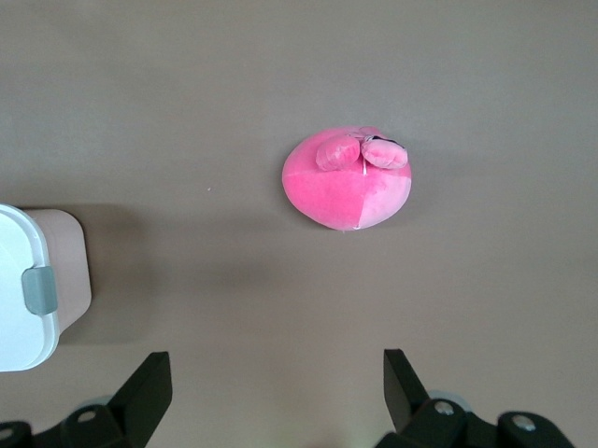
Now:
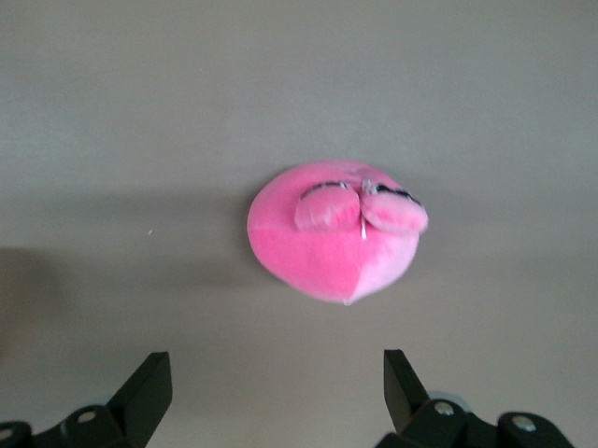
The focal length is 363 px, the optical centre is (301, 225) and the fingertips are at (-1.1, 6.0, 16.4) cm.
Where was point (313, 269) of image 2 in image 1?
[330, 200]
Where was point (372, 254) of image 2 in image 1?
[371, 186]
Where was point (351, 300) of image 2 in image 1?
[359, 225]
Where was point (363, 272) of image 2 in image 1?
[366, 199]
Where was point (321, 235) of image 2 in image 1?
[334, 173]
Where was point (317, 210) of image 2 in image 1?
[330, 150]
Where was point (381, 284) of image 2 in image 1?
[381, 212]
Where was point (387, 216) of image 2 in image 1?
[378, 153]
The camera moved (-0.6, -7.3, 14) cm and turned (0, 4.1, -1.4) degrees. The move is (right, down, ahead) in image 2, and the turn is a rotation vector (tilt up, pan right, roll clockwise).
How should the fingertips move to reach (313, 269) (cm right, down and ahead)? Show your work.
In image 1: (330, 200)
Lens distortion: small
Corrected for the turn = (330, 200) rotated by (0, -4.1, 1.4) degrees = (305, 200)
Parallax in y = 200 - 269 = -69 px
Pixels from centre = 200 - 225 = -25 px
Depth = (focal length * move down - pixels from centre * move ahead) / parallax = (363 * (-7.3) - (-25) * 14) / (-69) = (-2649.9 - (-350)) / (-69) = -2299.9 / (-69) = 33.3 cm
Right of the camera = (x - centre x) * depth / focal length = (313 - 301) * 33.3 / 363 = 1.1 cm
Down from the camera = (y - centre y) * depth / focal length = (269 - 225) * 33.3 / 363 = 4.0 cm
From the fingertips = (right, down, depth) - fingertips = (1.1, 4.0, 33.3) - (-1.1, 6.0, 16.4) = (2.2, -2.0, 16.9) cm
Would the fingertips close on that exact spot? no
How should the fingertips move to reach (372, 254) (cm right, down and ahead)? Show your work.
In image 1: (371, 186)
Lens distortion: small
Corrected for the turn = (371, 186) rotated by (0, -4.1, 1.4) degrees = (345, 188)
Parallax in y = 188 - 254 = -66 px
Pixels from centre = 188 - 225 = -37 px
Depth = (focal length * move down - pixels from centre * move ahead) / parallax = (363 * (-7.3) - (-37) * 14) / (-66) = (-2649.9 - (-518)) / (-66) = -2131.9 / (-66) = 32.3 cm
Right of the camera = (x - centre x) * depth / focal length = (372 - 301) * 32.3 / 363 = 6.3 cm
Down from the camera = (y - centre y) * depth / focal length = (254 - 225) * 32.3 / 363 = 2.6 cm
From the fingertips = (right, down, depth) - fingertips = (6.3, 2.6, 32.3) - (-1.1, 6.0, 16.4) = (7.4, -3.4, 15.9) cm
Would the fingertips close on that exact spot? no
